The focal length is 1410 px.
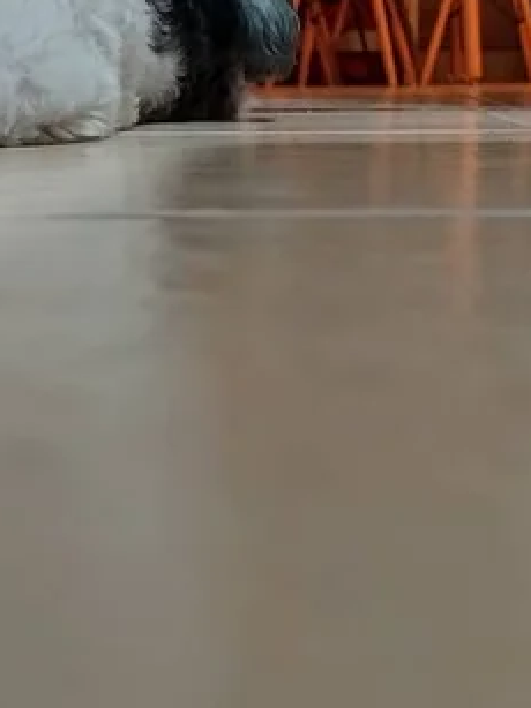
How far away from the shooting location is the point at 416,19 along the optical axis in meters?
6.86

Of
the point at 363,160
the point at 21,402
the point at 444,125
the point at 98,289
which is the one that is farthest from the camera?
the point at 444,125

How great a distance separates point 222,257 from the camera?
1.62ft

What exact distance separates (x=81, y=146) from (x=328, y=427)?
0.79 meters

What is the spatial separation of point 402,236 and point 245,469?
309 mm

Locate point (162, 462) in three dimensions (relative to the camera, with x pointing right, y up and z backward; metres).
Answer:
(-0.02, -0.02, -0.25)

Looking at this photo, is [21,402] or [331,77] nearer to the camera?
[21,402]

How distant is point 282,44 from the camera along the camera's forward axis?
141cm

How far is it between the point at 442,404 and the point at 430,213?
330 millimetres

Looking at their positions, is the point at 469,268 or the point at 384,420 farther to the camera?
the point at 469,268

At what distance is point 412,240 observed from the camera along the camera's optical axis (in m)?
0.53

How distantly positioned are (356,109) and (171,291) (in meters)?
1.51

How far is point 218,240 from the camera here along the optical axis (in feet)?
1.75

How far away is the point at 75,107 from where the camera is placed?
1047mm

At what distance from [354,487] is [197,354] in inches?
4.3

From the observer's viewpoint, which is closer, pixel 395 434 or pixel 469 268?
pixel 395 434

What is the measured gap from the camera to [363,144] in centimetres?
107

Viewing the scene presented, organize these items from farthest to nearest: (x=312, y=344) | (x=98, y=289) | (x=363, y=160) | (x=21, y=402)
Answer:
1. (x=363, y=160)
2. (x=98, y=289)
3. (x=312, y=344)
4. (x=21, y=402)

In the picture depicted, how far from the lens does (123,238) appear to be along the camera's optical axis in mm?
536

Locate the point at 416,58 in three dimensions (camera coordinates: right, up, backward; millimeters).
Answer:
(601, 1174, -5507)

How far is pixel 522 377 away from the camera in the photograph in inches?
12.3

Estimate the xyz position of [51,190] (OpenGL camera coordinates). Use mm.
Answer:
(-108, 83, -712)

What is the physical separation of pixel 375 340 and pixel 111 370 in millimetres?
72
